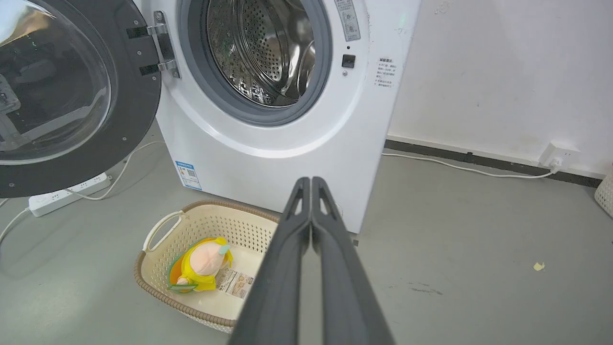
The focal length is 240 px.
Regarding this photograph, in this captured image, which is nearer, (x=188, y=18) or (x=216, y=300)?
(x=188, y=18)

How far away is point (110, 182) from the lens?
0.879 meters

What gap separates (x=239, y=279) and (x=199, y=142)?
38.1 cm

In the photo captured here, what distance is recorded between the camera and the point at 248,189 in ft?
2.319

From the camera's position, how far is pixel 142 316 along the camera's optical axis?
517 mm

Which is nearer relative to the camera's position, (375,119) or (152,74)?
(375,119)

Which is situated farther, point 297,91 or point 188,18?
point 297,91

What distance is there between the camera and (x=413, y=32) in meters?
0.356

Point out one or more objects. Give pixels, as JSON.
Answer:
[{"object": "white cable", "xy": [463, 168]}, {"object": "white power strip", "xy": [67, 193]}]

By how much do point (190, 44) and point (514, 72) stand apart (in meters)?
1.003

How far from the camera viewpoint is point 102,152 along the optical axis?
0.502 metres

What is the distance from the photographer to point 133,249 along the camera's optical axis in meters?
0.651

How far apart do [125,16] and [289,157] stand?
431 millimetres

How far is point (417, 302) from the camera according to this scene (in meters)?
0.559

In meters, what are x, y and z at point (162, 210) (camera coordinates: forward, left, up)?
(0.769, 0.472, -0.135)

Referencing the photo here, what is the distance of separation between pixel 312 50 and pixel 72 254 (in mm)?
944

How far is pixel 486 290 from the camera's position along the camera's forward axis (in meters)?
0.580

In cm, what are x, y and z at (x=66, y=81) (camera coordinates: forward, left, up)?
(40.2, 42.9, 15.7)
